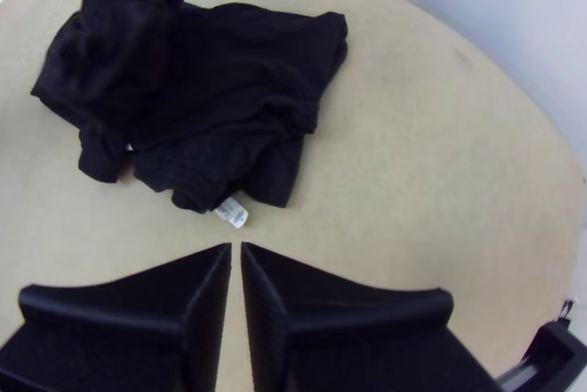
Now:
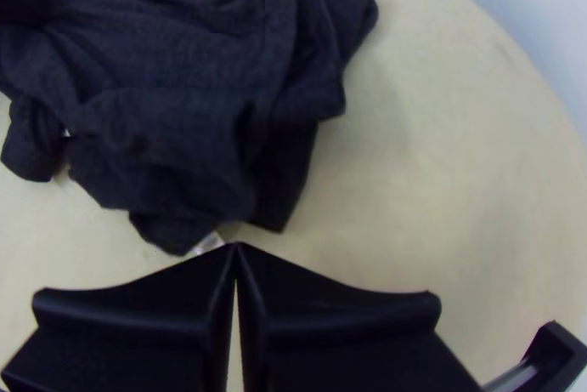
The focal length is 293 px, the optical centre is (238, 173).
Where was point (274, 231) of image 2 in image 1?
[280, 207]
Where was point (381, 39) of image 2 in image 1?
[350, 66]
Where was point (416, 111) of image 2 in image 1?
[378, 117]
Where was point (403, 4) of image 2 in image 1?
[370, 35]
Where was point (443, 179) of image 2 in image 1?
[402, 163]
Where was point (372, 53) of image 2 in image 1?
[344, 78]
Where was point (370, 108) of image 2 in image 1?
[343, 118]
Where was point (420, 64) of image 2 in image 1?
[382, 81]
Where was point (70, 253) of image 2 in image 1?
[139, 233]
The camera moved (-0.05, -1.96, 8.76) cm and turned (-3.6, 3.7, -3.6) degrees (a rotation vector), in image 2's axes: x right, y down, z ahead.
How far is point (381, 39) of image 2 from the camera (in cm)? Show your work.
Same point in image 1: (350, 66)
Lens distortion: too large to triangulate
Depth by eye ≈ 18.1 cm
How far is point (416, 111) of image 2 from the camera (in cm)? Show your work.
Same point in image 1: (378, 117)
Lens distortion: too large to triangulate
Depth by eye ≈ 16.9 cm
